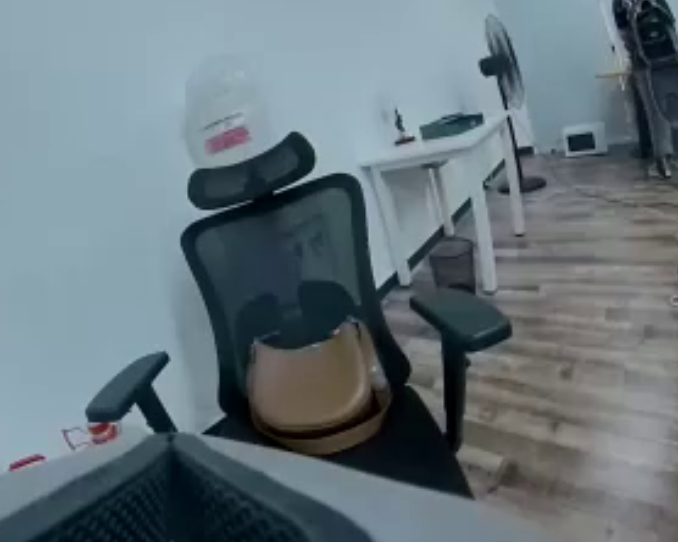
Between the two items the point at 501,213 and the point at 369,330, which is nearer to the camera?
the point at 369,330

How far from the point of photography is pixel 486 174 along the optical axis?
11.629ft

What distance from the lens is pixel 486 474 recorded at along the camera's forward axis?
1.109m

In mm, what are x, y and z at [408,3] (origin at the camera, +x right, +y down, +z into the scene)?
(693, -2002, 2675)

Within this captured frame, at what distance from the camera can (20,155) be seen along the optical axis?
2.532 ft

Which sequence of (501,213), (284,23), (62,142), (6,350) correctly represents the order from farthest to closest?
1. (501,213)
2. (284,23)
3. (62,142)
4. (6,350)

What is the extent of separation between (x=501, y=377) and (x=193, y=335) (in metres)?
1.184

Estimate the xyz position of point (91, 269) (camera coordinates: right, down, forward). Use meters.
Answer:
(-0.758, 0.000, 0.973)

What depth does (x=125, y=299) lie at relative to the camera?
1.071 m

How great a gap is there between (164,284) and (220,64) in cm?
78.7

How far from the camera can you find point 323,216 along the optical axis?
3.391 feet

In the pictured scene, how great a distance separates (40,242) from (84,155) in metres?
0.327

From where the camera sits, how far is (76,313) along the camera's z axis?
3.077 ft

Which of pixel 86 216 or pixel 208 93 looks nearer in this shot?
pixel 86 216

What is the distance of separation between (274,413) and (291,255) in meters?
0.421

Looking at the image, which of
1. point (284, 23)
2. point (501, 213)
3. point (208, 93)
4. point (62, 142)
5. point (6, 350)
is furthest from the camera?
point (501, 213)

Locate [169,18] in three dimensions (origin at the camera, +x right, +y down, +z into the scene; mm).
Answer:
(-567, -1000, 1158)

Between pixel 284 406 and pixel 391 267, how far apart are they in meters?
1.636

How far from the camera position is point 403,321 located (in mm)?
2012

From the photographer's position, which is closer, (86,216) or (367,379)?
(367,379)

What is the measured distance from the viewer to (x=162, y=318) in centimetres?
118.3

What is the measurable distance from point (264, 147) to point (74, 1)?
0.863 m

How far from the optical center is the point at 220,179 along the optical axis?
97.7 cm
